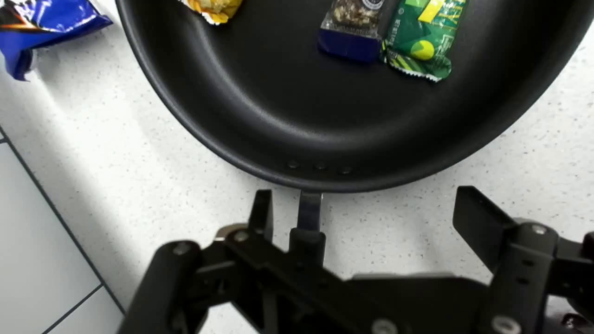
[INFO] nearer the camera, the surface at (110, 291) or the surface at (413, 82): the surface at (413, 82)
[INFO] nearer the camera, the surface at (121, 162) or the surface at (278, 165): the surface at (278, 165)
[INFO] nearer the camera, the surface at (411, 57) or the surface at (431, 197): the surface at (411, 57)
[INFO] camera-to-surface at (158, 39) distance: 24.8 cm
